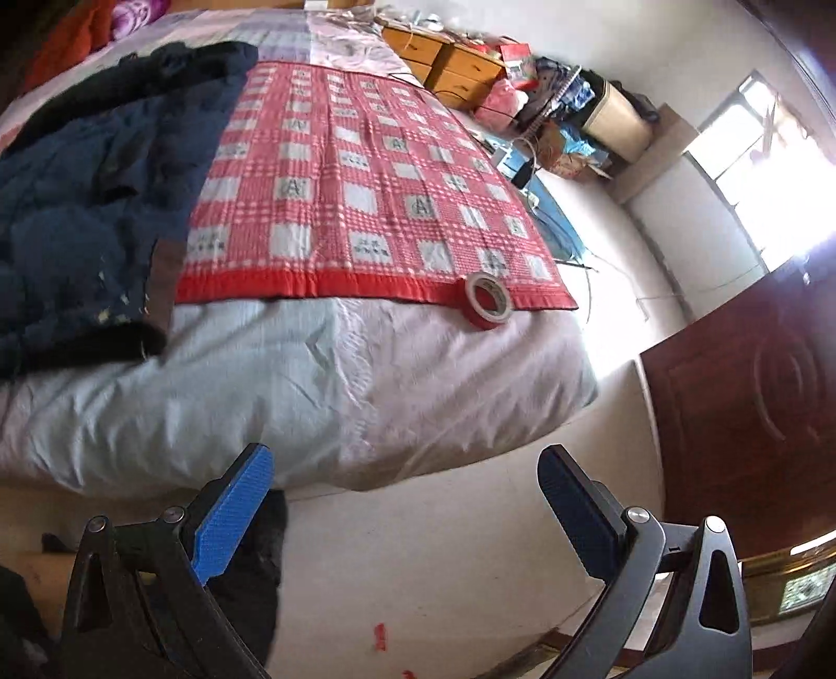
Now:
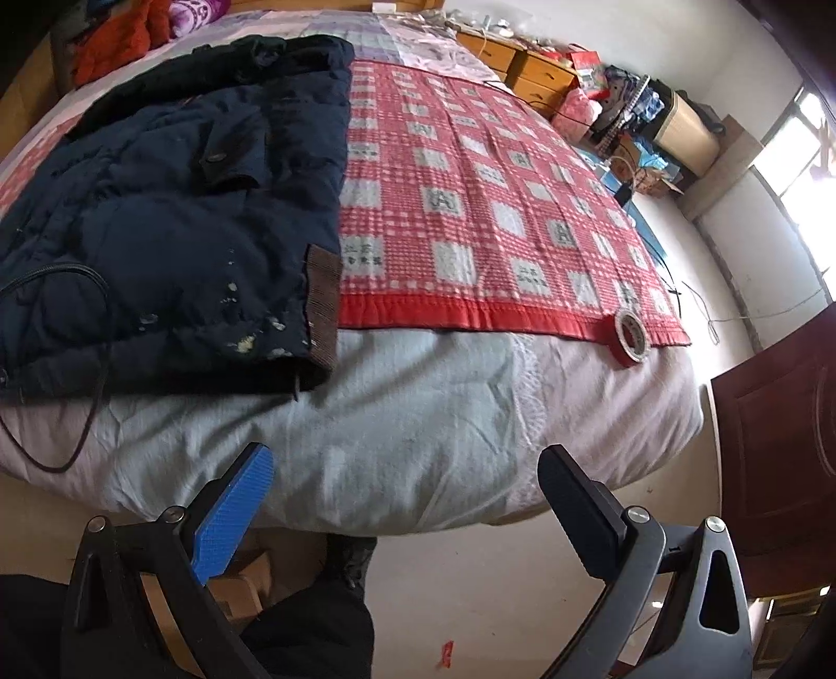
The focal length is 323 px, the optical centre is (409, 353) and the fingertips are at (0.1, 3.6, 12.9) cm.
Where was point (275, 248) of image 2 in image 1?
[132, 243]
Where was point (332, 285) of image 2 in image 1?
[171, 267]
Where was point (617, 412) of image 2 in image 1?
[468, 372]
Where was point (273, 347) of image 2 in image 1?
[119, 316]
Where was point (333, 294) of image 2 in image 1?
[172, 274]
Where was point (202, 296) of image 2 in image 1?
[83, 284]
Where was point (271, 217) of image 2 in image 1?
[135, 218]
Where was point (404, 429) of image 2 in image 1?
[227, 384]
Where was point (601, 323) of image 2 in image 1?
[453, 287]
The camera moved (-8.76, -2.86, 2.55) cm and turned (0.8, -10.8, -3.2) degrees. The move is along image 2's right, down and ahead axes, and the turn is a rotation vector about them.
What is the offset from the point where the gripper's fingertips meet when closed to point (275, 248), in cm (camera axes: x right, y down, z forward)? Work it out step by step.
Match in image 1: (132, 243)
Lens distortion: too large to triangulate
Estimated depth ≈ 18.6 cm
Right of the camera ≈ -8.6 cm
Down from the camera ≈ -6.7 cm
Offset = (right, down, depth) - fingertips = (-8.6, -6.7, 18.6) - (0.1, 3.6, 12.9) = (-8.7, -10.3, 5.7) cm
Between the fingers? no
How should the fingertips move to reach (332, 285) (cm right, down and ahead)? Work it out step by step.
Match in image 1: (171, 267)
Lens distortion: too large to triangulate
Estimated depth ≈ 20.0 cm
Right of the camera ≈ -5.0 cm
Down from the camera ≈ -4.4 cm
Offset = (right, down, depth) - fingertips = (-5.0, -4.4, 20.0) - (0.1, 3.6, 12.9) = (-5.1, -8.0, 7.1) cm
Between the fingers? no
